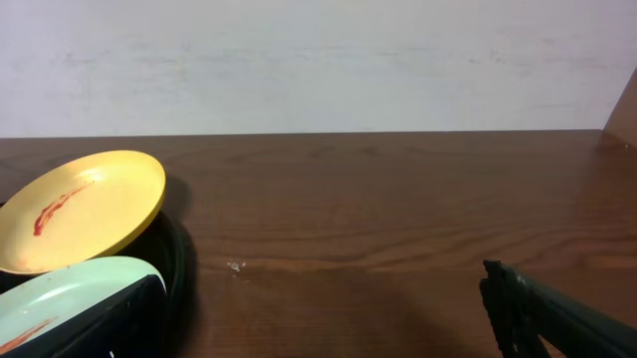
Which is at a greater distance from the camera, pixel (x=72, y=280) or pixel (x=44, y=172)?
Looks like pixel (x=44, y=172).
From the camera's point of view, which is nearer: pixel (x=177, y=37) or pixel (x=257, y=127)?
Should be pixel (x=177, y=37).
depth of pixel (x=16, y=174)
Looks like 49.5 cm.
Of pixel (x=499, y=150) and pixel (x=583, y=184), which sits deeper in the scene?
Pixel (x=499, y=150) lies farther out.
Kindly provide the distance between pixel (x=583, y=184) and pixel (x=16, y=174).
~83.8 cm
